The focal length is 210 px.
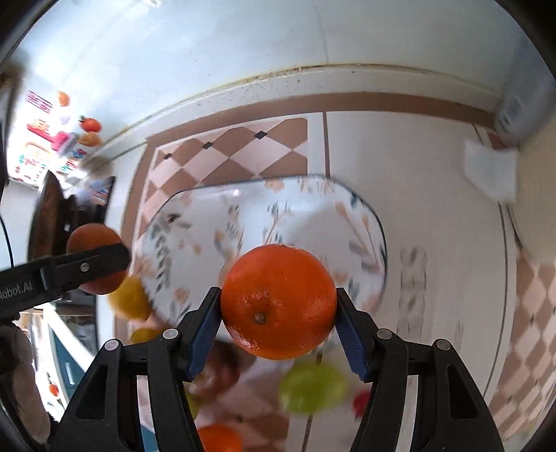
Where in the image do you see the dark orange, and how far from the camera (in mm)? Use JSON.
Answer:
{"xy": [93, 240], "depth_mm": 106}

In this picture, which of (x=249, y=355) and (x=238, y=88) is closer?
(x=249, y=355)

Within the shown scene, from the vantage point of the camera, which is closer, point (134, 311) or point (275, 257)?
point (275, 257)

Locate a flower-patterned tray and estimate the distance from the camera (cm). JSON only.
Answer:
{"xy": [194, 208], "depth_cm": 24.9}

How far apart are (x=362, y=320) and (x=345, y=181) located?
16.5cm

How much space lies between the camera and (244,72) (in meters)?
0.23

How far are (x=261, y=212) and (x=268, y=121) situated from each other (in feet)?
0.44

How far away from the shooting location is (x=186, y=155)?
0.966 ft

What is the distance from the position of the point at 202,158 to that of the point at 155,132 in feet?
0.51

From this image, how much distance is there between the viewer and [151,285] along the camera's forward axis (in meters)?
0.23

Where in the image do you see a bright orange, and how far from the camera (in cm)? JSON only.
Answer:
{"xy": [278, 300], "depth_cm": 8.8}

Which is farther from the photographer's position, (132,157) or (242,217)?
(132,157)

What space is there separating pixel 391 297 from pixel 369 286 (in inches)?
1.42

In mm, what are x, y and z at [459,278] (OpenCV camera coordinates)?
(188, 43, 158)

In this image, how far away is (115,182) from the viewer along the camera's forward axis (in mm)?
358

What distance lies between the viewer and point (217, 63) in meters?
0.21

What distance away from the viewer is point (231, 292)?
9.9 centimetres

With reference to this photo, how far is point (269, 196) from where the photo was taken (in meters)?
0.22

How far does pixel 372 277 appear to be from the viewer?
0.17 m

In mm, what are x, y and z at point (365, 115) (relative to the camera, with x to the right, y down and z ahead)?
(112, -151, 223)
